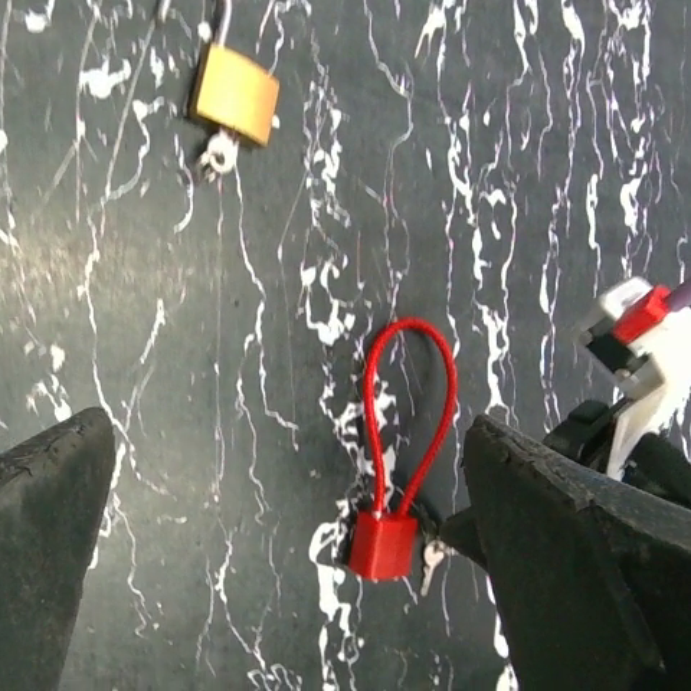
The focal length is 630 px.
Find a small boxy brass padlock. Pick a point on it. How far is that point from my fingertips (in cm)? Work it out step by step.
Where the fingertips would meet: pixel (287, 426), depth: about 14.9 cm
Small boxy brass padlock: pixel (235, 94), depth: about 26.6 cm
Forward = object depth - fingertip depth = 26.6 - 14.9 = 11.7 cm
Right of the fingertips: about -2.4 cm
Down from the fingertips: about -12.8 cm
Straight-line distance = sqrt(forward^2 + right^2 + down^2) = sqrt(11.7^2 + (-2.4)^2 + (-12.8)^2) = 17.5 cm
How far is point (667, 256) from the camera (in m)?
0.51
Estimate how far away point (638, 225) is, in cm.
48.5
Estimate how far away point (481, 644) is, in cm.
39.6
